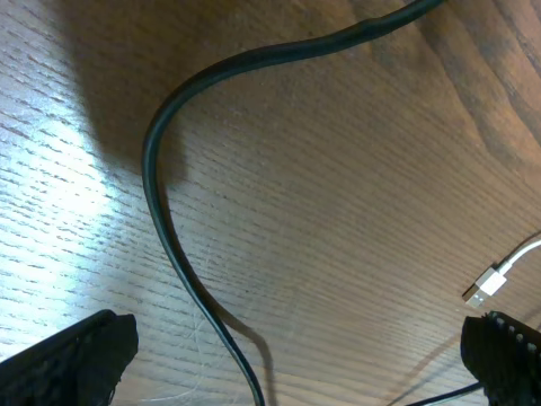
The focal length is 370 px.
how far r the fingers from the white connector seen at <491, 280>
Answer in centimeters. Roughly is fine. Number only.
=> 17
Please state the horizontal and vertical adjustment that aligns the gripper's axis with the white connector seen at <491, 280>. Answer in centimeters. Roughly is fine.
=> right 11, down 7
